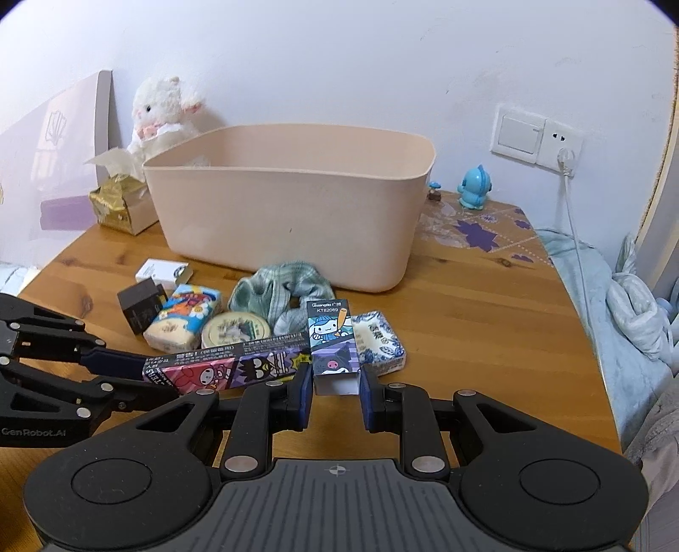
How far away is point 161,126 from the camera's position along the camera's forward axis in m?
0.42

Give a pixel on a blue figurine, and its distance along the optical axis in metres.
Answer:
(473, 187), 0.438 metres

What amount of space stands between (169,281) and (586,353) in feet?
1.40

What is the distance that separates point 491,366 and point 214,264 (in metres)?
0.29

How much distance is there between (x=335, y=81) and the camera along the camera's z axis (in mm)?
433

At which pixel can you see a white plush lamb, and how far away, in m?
(164, 115), 0.412 m

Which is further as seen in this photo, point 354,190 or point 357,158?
point 357,158

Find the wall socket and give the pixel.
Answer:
(559, 145)

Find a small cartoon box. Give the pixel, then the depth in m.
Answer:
[333,344], 0.144 m

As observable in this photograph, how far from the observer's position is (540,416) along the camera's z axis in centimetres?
19.6

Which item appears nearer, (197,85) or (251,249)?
(251,249)

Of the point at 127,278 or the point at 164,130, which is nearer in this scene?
the point at 127,278

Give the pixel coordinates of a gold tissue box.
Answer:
(121, 204)

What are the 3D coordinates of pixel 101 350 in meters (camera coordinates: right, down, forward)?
(-0.145, 0.031, 0.156)

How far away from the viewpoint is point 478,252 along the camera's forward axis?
36.5 centimetres

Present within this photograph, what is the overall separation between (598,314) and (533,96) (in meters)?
0.36

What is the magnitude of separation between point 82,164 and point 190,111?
1.159 feet

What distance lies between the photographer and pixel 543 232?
1.654 ft

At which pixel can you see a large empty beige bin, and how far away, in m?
(293, 204), 0.237 m

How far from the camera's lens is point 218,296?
0.861ft

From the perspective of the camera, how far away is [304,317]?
24.2cm

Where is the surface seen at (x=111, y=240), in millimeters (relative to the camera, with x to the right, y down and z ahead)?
(-340, -91, 389)

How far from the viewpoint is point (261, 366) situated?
0.610 ft
